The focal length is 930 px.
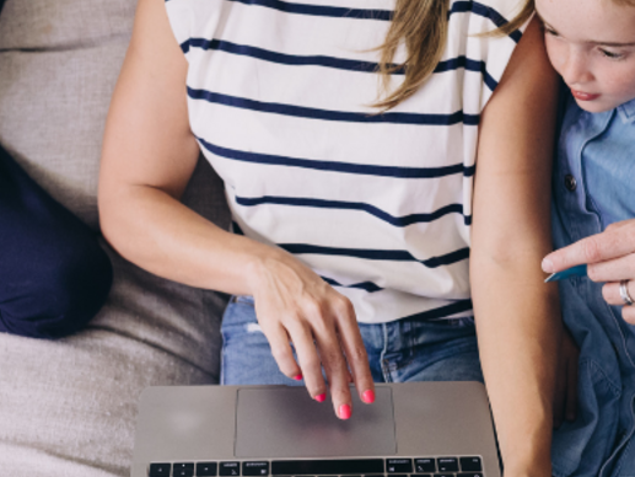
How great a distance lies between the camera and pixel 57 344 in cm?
143

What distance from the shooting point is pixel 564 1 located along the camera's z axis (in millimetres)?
1096

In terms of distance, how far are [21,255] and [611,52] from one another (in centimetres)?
89

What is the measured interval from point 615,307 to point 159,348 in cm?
69

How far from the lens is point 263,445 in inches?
41.8

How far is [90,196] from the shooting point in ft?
4.96

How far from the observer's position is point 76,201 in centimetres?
152

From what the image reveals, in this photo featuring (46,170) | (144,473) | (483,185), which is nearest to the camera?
(144,473)

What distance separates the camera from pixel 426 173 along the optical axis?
1229 millimetres

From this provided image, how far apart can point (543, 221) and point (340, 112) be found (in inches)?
12.1

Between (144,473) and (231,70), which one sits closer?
(144,473)

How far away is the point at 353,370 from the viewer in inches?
43.9

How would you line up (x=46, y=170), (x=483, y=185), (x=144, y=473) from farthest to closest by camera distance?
(x=46, y=170) > (x=483, y=185) > (x=144, y=473)

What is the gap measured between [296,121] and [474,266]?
0.31m

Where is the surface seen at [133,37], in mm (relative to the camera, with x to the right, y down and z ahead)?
(-259, -283, 1314)

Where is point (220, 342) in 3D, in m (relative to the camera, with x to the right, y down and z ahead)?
(-0.16, 0.17, 1.53)

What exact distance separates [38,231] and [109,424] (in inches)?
12.4

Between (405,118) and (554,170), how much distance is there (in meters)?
0.27

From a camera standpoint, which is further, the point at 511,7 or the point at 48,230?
the point at 48,230

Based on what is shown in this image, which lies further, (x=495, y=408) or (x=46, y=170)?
(x=46, y=170)

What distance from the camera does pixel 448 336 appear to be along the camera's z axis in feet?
4.38

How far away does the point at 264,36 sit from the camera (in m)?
1.23

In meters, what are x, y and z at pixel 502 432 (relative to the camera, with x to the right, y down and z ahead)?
(0.23, 0.24, 1.15)
